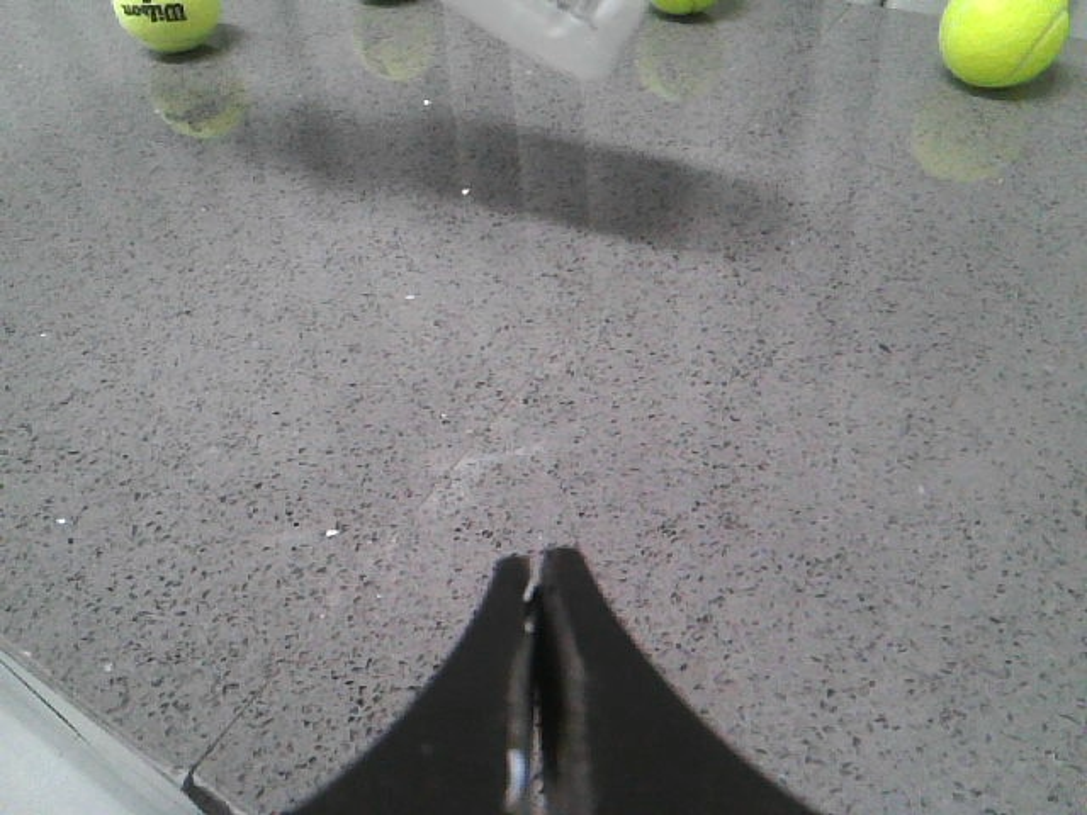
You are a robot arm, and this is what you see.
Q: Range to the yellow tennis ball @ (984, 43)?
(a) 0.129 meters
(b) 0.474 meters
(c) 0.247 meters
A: b
